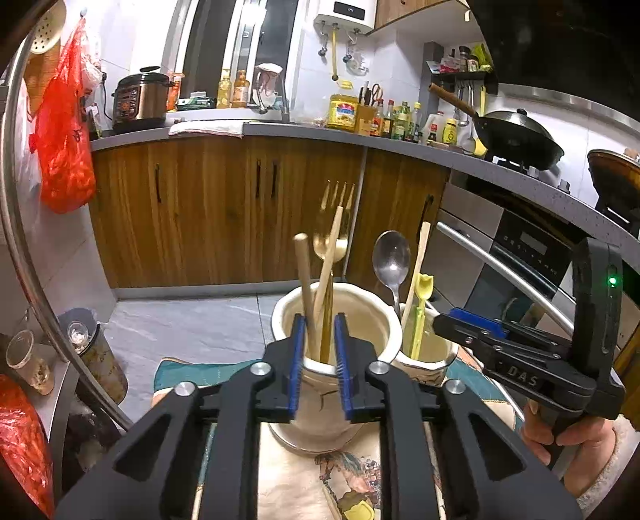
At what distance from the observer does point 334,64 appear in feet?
3.73

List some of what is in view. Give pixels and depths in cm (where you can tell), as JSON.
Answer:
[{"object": "red bag", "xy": [64, 132]}, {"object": "gold fork", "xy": [331, 223]}, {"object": "steel spoon", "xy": [391, 260], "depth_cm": 21.4}, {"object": "yellow plastic utensil", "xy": [423, 288], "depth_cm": 22.3}]

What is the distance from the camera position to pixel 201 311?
3.396 ft

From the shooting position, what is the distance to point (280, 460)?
17.9cm

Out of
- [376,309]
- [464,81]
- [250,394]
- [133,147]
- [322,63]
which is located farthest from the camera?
[322,63]

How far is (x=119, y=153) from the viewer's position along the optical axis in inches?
25.09

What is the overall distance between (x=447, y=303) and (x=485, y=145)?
1.842 feet

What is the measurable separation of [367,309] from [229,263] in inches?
37.71

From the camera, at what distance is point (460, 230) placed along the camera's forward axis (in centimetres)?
53.9

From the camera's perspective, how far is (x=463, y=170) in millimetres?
474

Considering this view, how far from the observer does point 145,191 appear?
2.488 feet

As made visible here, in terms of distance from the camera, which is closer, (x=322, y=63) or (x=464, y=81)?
(x=464, y=81)

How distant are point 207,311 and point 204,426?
1098 millimetres

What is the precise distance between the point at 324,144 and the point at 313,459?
0.97m

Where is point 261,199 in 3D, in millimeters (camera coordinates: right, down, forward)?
(-222, -249, 936)

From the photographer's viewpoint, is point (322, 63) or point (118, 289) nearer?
point (118, 289)

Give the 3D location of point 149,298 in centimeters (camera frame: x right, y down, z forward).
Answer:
(-83.2, 17.7, 100.9)

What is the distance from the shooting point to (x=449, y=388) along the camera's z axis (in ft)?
0.21
